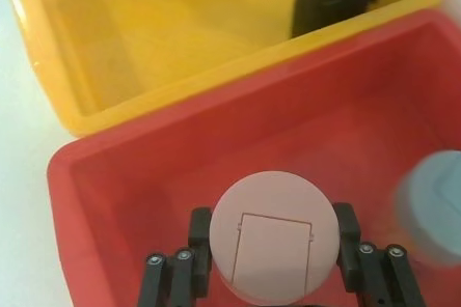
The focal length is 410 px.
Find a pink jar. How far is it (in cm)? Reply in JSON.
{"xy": [270, 236], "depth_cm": 16.1}
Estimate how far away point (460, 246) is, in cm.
16.8
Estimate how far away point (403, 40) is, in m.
0.242
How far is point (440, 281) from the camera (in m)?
0.236
